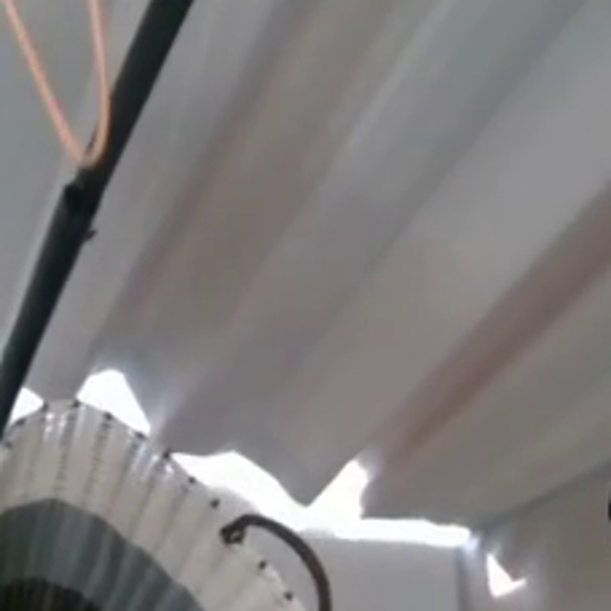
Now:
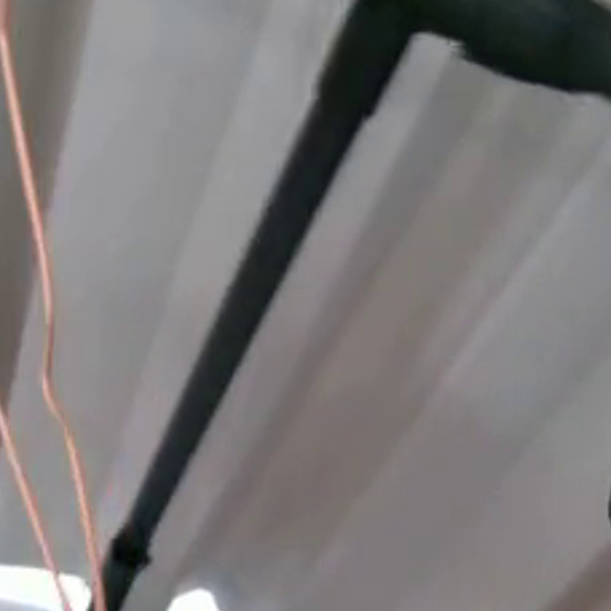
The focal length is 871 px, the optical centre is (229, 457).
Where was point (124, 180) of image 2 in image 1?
out of view
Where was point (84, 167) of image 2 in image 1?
out of view
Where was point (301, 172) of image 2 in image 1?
out of view
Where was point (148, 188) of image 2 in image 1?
out of view
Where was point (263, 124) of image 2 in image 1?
out of view
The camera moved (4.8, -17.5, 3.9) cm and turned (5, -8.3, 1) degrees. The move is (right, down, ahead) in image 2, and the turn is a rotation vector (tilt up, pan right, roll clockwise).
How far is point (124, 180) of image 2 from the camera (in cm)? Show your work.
Same point in image 1: out of view, so can't triangulate
Estimated depth ~ 82.1 cm
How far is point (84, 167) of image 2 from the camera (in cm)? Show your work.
Same point in image 1: out of view, so can't triangulate
Estimated depth ~ 82.9 cm
